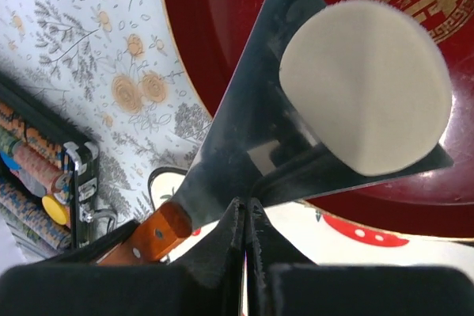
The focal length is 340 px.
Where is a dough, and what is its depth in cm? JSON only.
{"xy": [364, 74], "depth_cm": 9.7}
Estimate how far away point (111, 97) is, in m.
0.348
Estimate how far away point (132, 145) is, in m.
0.371
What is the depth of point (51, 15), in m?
0.334
